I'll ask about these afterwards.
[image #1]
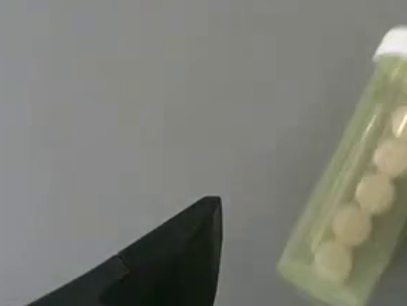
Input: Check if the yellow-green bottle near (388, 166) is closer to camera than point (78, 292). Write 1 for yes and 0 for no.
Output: 0
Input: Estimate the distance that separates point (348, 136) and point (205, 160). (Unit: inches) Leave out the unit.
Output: 1.6
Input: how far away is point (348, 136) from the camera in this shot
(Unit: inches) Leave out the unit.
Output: 4.7
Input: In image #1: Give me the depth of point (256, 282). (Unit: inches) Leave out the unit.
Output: 4.9
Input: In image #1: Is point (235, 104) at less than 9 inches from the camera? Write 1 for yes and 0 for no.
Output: 1
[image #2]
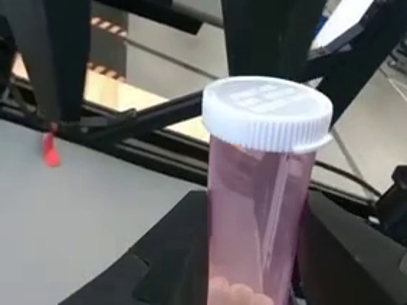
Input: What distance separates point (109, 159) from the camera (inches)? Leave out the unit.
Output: 21.2
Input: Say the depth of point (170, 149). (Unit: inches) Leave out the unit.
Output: 23.5
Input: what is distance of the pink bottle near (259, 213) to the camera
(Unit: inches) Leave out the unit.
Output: 3.6
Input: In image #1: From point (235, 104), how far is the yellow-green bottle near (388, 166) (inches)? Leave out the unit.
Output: 1.9
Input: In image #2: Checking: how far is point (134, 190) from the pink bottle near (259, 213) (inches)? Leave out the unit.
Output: 17.3
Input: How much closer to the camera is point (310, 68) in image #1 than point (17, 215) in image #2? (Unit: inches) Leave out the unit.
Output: 11.6
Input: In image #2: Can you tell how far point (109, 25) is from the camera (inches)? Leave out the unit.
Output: 109.3
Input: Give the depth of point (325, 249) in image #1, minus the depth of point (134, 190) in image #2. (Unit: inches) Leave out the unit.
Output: -16.1
